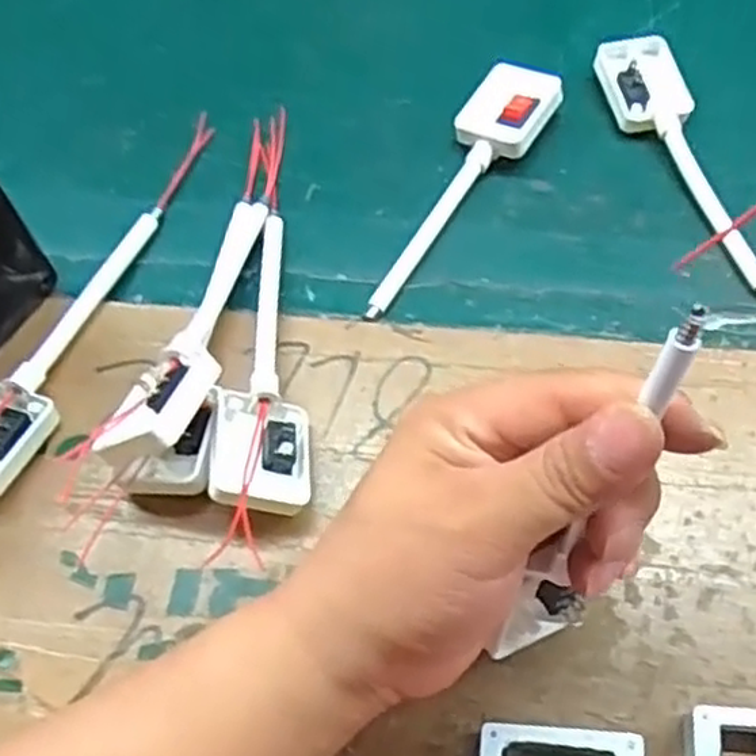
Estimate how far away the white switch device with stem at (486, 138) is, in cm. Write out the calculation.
Edge pixels: (552, 73), (367, 320)
Physical size ≈ 14.6 cm
Apparent size = √((552 - 367)² + (320 - 73)²) = 309 px
Focal length ≈ 880 px
Distance = focal length × physical size / apparent size = 880 × 14.6 / 309 = 41.6 cm
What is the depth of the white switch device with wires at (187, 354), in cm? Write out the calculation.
Edge pixels: (285, 115), (95, 453)
Physical size ≈ 17.2 cm
Apparent size = √((285 - 95)² + (453 - 115)²) = 388 px
Distance = focal length × physical size / apparent size = 880 × 17.2 / 388 = 39.0 cm
